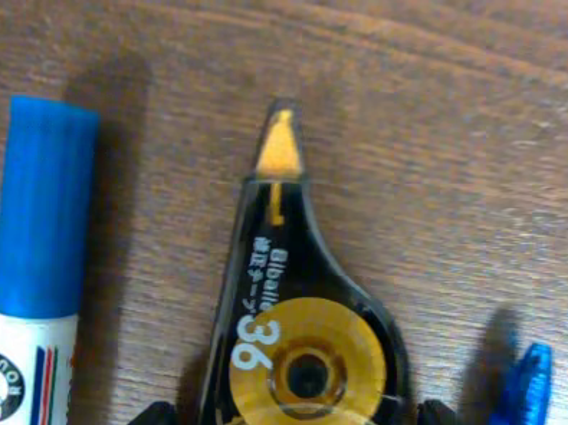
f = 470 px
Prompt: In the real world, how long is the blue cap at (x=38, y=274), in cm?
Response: It comes to about 3.8 centimeters.

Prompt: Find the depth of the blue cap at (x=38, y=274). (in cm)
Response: The blue cap at (x=38, y=274) sits about 8.3 centimeters away.

